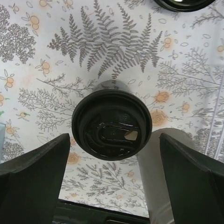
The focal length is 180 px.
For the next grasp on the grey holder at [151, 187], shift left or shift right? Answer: Right
